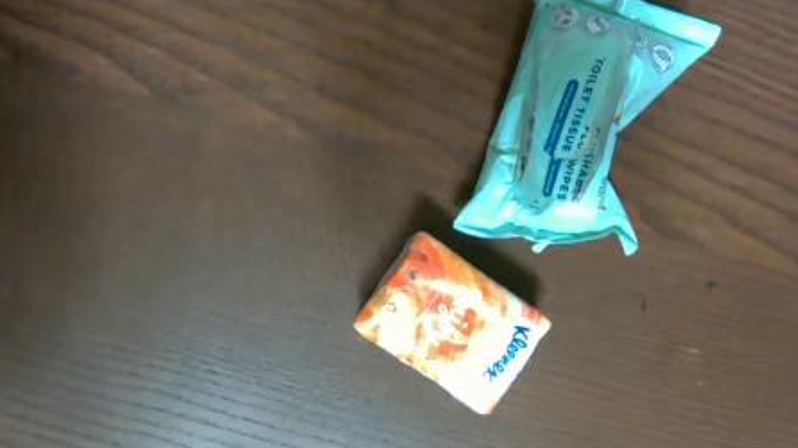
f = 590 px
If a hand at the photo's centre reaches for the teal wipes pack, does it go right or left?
Right
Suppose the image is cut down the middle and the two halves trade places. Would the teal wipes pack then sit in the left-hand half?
Yes
